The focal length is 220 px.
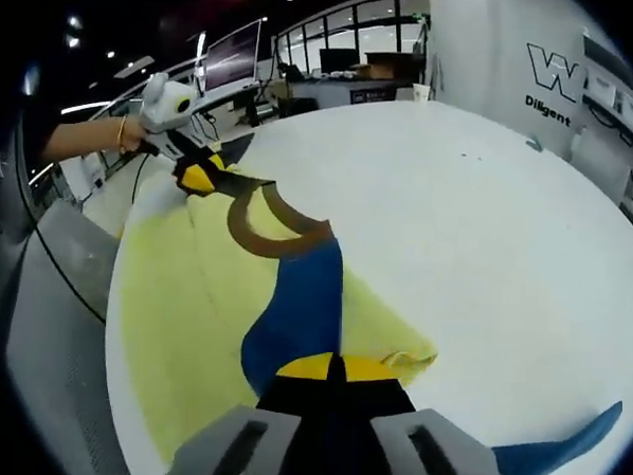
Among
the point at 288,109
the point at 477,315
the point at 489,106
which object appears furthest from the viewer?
the point at 288,109

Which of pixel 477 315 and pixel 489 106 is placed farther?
pixel 489 106

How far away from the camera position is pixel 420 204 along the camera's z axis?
227 mm

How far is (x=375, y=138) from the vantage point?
0.40m

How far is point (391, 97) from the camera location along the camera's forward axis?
198.1 centimetres

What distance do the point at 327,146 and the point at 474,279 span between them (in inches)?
12.61

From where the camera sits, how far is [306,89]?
90.64 inches

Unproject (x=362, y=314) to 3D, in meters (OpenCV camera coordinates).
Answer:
(0.030, 0.051, 0.140)

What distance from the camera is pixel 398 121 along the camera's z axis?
1.610 feet

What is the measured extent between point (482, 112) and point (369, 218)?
255.8 centimetres

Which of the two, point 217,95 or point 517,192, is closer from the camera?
point 517,192

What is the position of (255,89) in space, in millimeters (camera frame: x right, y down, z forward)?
(-207, -494, 607)

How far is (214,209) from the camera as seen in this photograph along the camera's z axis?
24.9cm

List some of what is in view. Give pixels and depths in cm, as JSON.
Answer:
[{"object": "table", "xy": [486, 221], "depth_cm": 19.8}, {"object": "garment", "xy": [295, 307], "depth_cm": 14.3}]

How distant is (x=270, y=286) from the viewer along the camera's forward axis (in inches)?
6.63

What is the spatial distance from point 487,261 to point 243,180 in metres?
0.30

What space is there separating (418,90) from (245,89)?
2.115 feet

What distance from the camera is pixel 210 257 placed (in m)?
0.20
